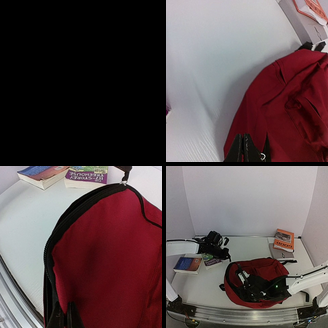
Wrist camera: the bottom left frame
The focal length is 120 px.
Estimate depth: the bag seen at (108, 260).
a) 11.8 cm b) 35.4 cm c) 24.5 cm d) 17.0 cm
d) 17.0 cm

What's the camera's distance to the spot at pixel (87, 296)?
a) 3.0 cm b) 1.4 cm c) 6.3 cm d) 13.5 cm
d) 13.5 cm

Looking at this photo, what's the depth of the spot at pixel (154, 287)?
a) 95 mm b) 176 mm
b) 176 mm

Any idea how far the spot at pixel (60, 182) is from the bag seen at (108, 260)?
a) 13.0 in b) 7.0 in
a) 13.0 in

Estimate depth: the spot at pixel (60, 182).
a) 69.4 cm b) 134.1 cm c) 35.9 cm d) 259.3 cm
c) 35.9 cm

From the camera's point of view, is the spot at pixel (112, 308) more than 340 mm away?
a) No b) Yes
a) No

